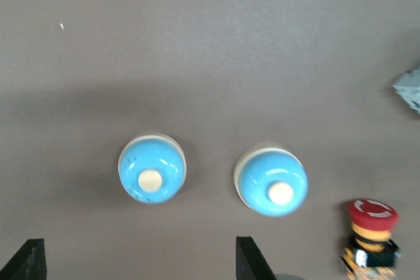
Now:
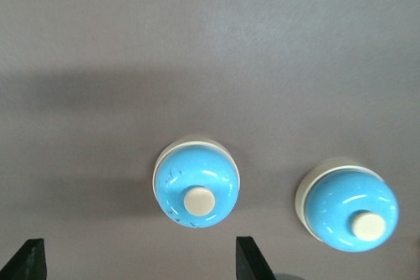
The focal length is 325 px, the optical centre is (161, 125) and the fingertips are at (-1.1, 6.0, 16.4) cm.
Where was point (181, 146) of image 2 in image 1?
[138, 140]
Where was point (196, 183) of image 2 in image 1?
[148, 166]
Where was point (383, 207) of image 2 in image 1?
[293, 178]
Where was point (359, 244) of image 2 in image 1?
[277, 208]
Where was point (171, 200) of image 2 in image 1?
[130, 181]
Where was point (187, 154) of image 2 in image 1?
[142, 145]
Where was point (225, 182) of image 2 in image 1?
[170, 164]
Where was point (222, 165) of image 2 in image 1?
[169, 152]
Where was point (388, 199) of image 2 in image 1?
[299, 172]
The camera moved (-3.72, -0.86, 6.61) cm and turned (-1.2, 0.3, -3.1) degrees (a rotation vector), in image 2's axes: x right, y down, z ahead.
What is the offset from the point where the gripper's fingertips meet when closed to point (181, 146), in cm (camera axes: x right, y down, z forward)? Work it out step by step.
Match in image 1: (138, 140)
Lens distortion: small
Corrected for the turn = (138, 140) rotated by (1.2, -0.3, 3.1) degrees = (136, 132)
Disparity in x = 136 - 181 = -45 px
Pixels from centre = 136 - 161 = -25 px
Depth = (focal length * move right - pixels from centre * move ahead) / disparity = (325 * (-3.72) - (-25) * 6.61) / (-45) = (-1209 - (-165.25)) / (-45) = -1043.75 / (-45) = 23.2 cm
Right of the camera = (x - centre x) * depth / focal length = (181 - 161) * 23.2 / 325 = 1.4 cm
Down from the camera = (y - centre y) * depth / focal length = (146 - 125) * 23.2 / 325 = 1.5 cm
Offset = (right, down, depth) - fingertips = (1.4, 1.5, 23.2) - (-1.1, 6.0, 16.4) = (2.5, -4.5, 6.8) cm
Is that point where the fingertips would close? no
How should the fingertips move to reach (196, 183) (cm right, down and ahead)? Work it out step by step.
Match in image 1: (148, 166)
Lens distortion: small
Corrected for the turn = (148, 166) rotated by (1.2, -0.3, 3.1) degrees = (144, 158)
Disparity in x = 144 - 196 = -52 px
Pixels from centre = 144 - 161 = -17 px
Depth = (focal length * move right - pixels from centre * move ahead) / disparity = (325 * (-3.72) - (-17) * 6.61) / (-52) = (-1209 - (-112.37)) / (-52) = -1096.63 / (-52) = 21.1 cm
Right of the camera = (x - centre x) * depth / focal length = (196 - 161) * 21.1 / 325 = 2.3 cm
Down from the camera = (y - centre y) * depth / focal length = (183 - 125) * 21.1 / 325 = 3.8 cm
Offset = (right, down, depth) - fingertips = (2.3, 3.8, 21.1) - (-1.1, 6.0, 16.4) = (3.4, -2.2, 4.7) cm
Is that point where the fingertips would close? no
